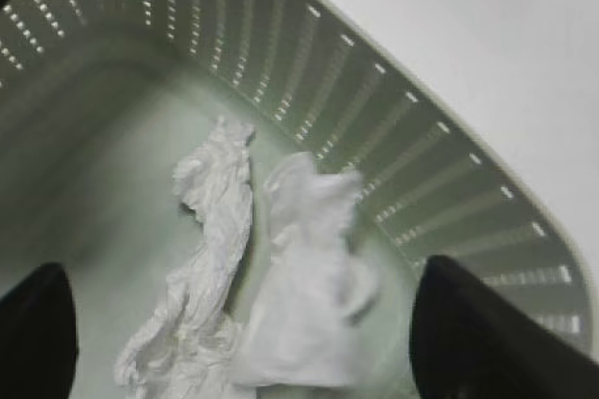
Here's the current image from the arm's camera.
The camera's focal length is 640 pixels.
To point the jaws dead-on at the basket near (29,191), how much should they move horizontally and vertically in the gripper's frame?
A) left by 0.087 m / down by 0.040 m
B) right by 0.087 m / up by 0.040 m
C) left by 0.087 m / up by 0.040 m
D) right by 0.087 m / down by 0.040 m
A
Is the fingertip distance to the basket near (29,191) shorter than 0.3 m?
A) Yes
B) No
A
